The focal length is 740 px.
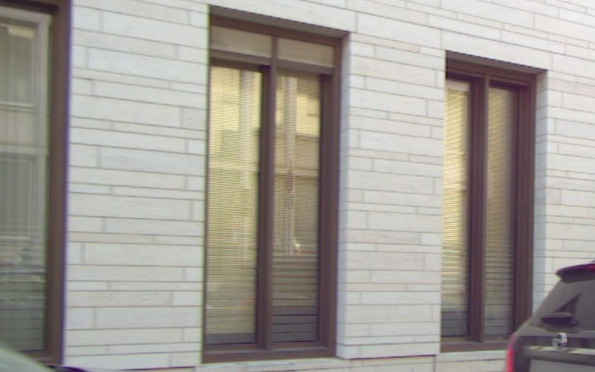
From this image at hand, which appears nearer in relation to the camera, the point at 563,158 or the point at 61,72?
the point at 61,72

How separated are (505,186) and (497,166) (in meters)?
0.25

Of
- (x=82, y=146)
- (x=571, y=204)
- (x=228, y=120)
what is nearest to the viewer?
(x=82, y=146)

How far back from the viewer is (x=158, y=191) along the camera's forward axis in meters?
6.58

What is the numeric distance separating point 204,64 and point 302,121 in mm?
1069

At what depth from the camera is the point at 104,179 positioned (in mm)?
6431

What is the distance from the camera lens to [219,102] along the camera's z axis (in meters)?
7.22

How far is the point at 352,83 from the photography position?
720cm

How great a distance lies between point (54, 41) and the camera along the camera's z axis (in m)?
6.65

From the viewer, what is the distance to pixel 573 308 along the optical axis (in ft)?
12.6

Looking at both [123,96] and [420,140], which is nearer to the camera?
[123,96]

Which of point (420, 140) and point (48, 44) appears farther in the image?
point (420, 140)

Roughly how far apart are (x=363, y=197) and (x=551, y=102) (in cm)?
257

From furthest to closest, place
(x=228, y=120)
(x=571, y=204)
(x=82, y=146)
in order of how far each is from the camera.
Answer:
(x=571, y=204)
(x=228, y=120)
(x=82, y=146)

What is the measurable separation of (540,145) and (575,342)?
15.6ft

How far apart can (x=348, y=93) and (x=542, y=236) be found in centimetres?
270

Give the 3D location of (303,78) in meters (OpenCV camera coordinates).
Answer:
(0.09, -1.01, 7.61)

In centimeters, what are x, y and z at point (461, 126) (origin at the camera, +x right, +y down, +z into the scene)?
(183, -65, 819)

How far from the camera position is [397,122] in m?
7.38

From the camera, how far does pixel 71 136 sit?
638 cm

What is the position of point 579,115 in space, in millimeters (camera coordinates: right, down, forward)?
(3234, -803, 8227)

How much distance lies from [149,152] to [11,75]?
4.28 ft

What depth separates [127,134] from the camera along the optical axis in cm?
650
